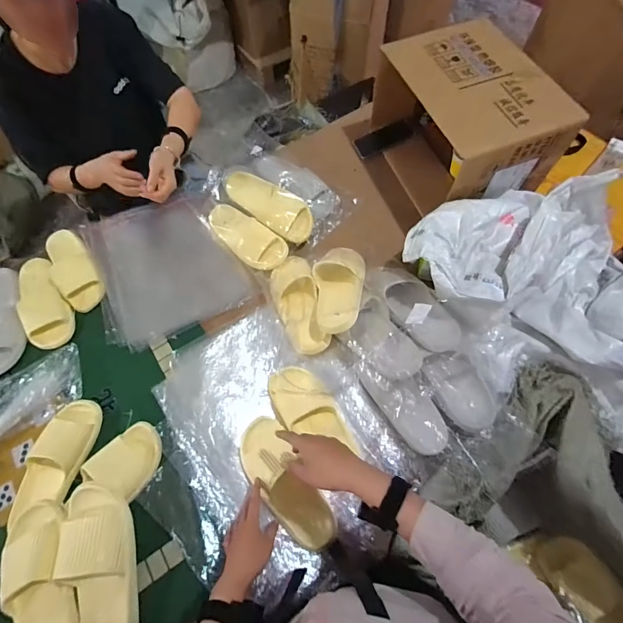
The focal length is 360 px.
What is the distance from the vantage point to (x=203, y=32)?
1.715 m

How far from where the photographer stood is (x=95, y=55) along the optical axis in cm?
81.5

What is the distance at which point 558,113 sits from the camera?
677 mm

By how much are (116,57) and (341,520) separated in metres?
1.095

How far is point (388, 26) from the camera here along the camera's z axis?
163.1cm

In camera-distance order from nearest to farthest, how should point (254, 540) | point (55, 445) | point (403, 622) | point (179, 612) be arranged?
point (403, 622) → point (254, 540) → point (179, 612) → point (55, 445)

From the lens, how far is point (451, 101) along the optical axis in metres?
0.726

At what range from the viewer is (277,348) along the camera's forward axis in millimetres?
761

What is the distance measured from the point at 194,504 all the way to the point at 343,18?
5.796 feet

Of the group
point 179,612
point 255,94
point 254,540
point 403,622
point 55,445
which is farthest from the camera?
point 255,94

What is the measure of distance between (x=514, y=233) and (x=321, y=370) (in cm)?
47.6

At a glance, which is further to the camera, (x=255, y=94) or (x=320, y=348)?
(x=255, y=94)

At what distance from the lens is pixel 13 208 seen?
1626 mm

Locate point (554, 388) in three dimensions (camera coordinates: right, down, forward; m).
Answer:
(0.439, 0.139, 0.648)

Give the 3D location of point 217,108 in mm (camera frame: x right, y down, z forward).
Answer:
(-535, -1159, 2049)

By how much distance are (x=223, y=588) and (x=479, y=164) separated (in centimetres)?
81.4

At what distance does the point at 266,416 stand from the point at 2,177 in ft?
5.612

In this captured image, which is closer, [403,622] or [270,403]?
[403,622]

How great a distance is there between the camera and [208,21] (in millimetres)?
1716

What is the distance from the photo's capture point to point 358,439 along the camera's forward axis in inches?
27.21

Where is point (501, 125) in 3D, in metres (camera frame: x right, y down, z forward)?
(0.377, -0.369, 0.711)

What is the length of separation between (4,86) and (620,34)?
1.885m

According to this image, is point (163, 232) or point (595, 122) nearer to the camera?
point (163, 232)
